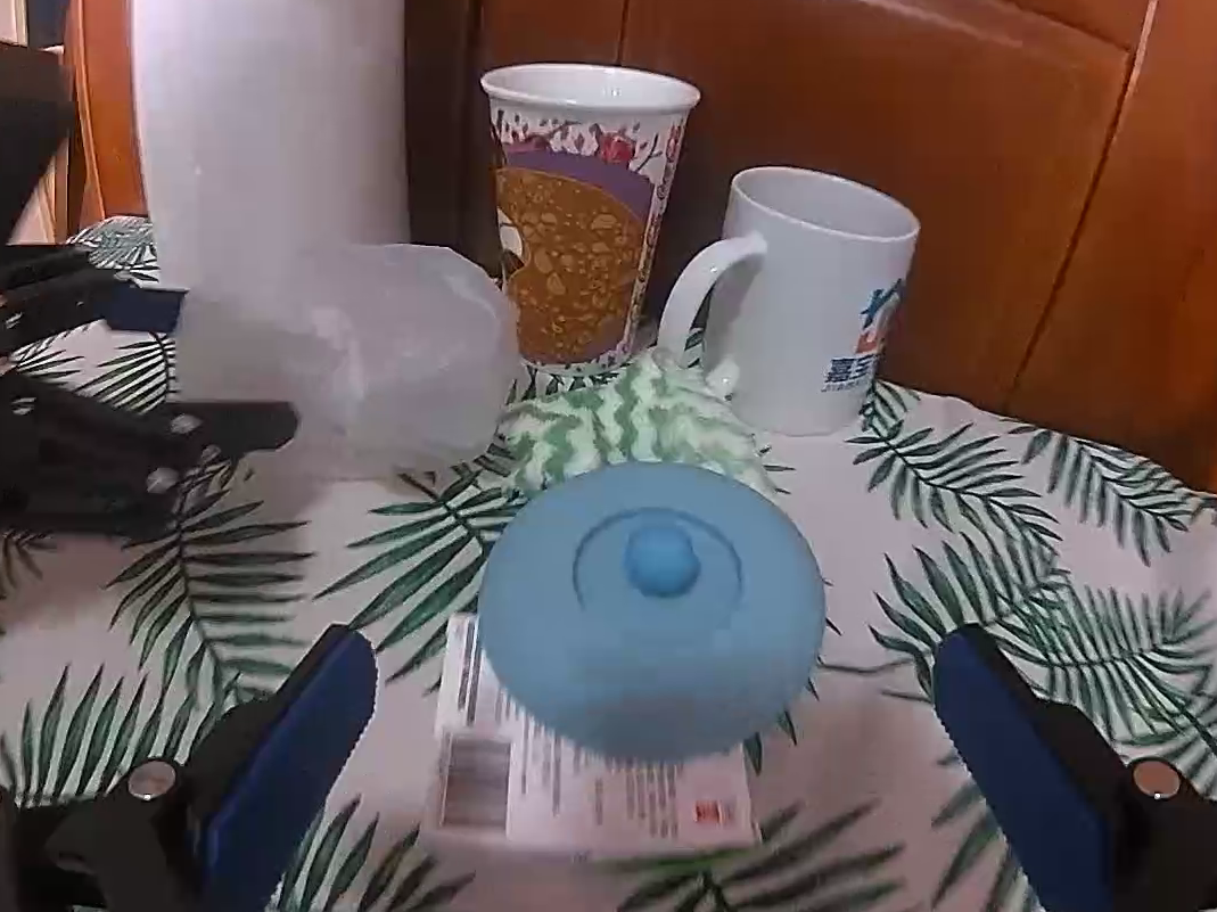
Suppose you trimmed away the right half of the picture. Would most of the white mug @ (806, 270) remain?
no
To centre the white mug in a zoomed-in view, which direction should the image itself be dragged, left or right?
left
